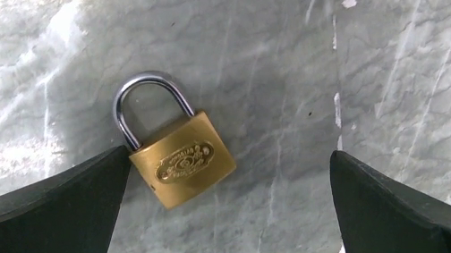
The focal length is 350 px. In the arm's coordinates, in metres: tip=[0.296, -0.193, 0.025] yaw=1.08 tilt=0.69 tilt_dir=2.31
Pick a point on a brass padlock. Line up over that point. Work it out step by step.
Brass padlock: at (191, 159)
Where the gripper would land: (226, 152)
Offset right in the picture ~ -0.015 m
Offset up in the picture ~ -0.001 m
Picture right, in the arm's axes = (cos(yaw), sin(yaw)) = (cos(1.08), sin(1.08)) = (0.471, 0.882)
Picture up, in the arm's axes = (-sin(yaw), cos(yaw)) = (-0.882, 0.471)
Move = offset right * picture right + offset up * picture up = -0.015 * (0.471, 0.882) + (-0.001) * (-0.882, 0.471) = (-0.006, -0.014) m
Goal = tip + move = (0.296, -0.193) + (-0.006, -0.014) = (0.290, -0.207) m
Distance to move = sqrt((-0.006)**2 + (-0.014)**2) = 0.015 m
Lined up to begin with (within 0.02 m)? 0.015 < 0.02, so yes
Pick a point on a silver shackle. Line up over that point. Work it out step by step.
Silver shackle: at (150, 77)
Where the gripper would land: (226, 152)
Offset right in the picture ~ -0.030 m
Offset up in the picture ~ 0.033 m
Picture right, in the arm's axes = (cos(yaw), sin(yaw)) = (cos(1.08), sin(1.08)) = (0.471, 0.882)
Picture up, in the arm's axes = (-sin(yaw), cos(yaw)) = (-0.882, 0.471)
Move = offset right * picture right + offset up * picture up = -0.030 * (0.471, 0.882) + 0.033 * (-0.882, 0.471) = (-0.043, -0.011) m
Goal = tip + move = (0.296, -0.193) + (-0.043, -0.011) = (0.253, -0.204) m
Distance to move = sqrt((-0.043)**2 + (-0.011)**2) = 0.044 m
Lined up to begin with (within 0.02 m)? 0.044 >= 0.02, so no
